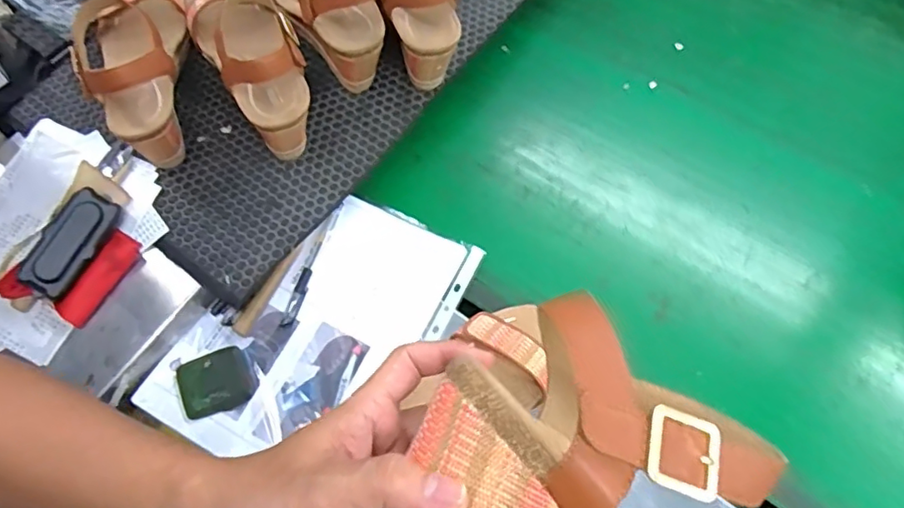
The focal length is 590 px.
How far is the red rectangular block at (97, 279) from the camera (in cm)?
56.9
